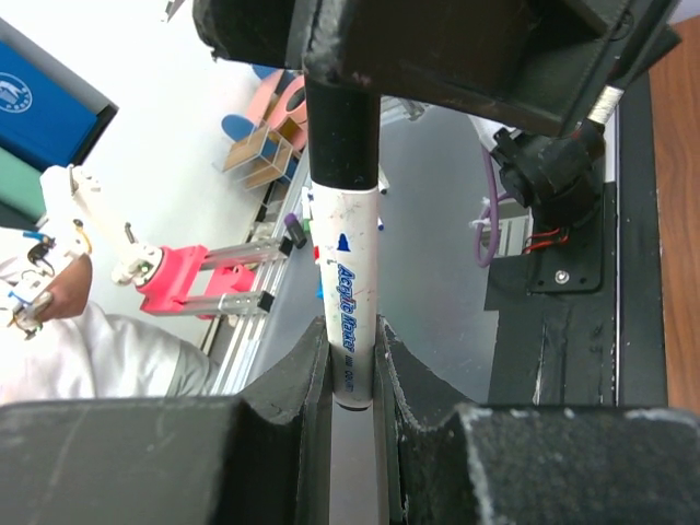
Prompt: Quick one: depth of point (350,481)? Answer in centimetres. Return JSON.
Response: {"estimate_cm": 46.5}

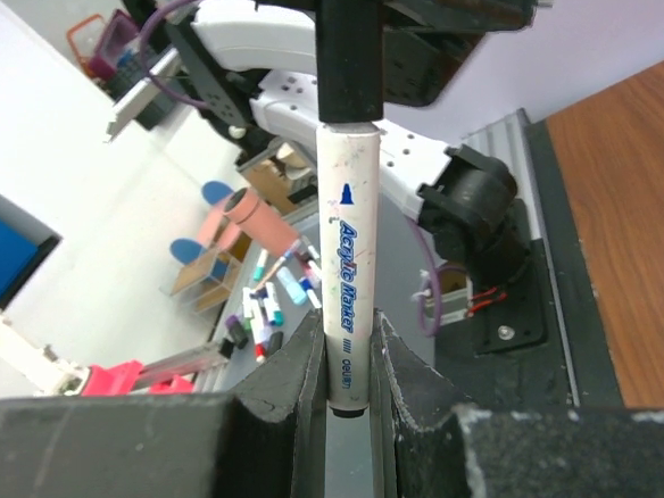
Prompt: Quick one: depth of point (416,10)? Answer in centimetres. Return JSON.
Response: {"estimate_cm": 9.2}

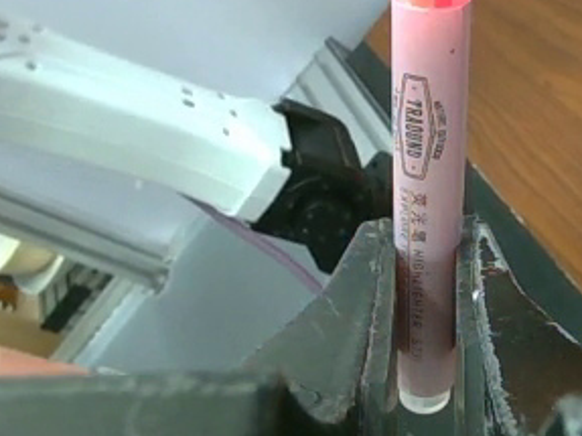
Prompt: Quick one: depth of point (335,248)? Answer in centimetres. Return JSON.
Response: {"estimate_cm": 52.0}

